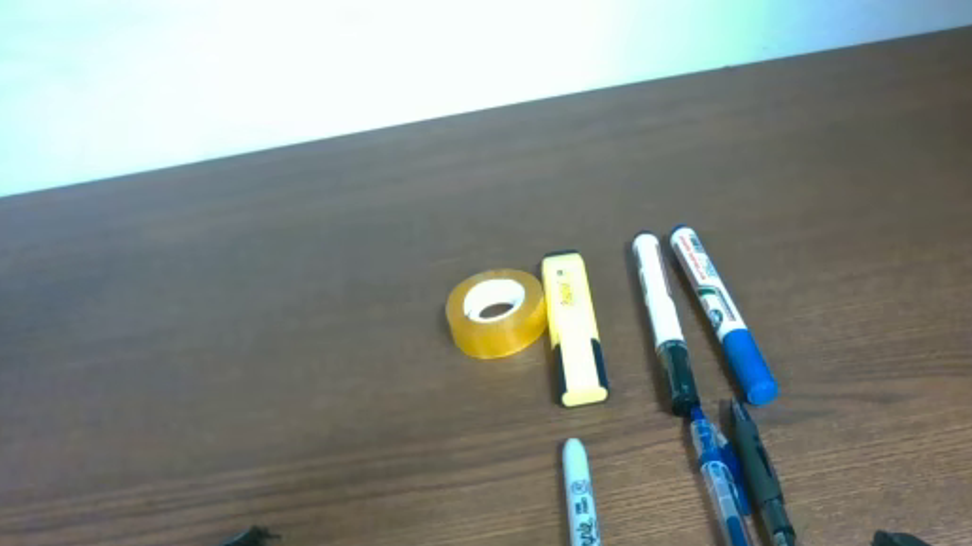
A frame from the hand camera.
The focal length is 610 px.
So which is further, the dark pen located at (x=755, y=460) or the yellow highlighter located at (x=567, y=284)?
The yellow highlighter

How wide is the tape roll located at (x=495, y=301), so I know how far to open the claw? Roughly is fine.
0.05 m

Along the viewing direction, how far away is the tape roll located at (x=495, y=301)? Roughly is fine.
0.35 m

